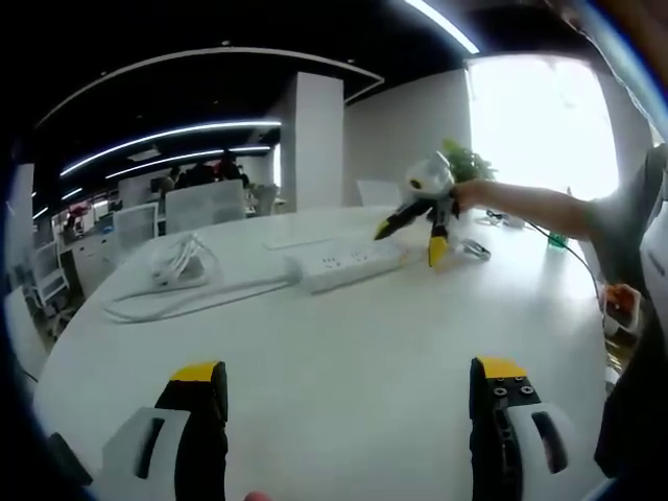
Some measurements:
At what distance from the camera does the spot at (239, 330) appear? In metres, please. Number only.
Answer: 0.189
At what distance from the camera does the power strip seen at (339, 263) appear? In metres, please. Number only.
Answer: 0.292
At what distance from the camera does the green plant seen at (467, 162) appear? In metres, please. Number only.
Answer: 0.752
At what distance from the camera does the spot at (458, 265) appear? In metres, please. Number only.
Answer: 0.340
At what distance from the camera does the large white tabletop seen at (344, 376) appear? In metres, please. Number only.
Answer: 0.144
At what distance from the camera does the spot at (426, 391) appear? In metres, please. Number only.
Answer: 0.124
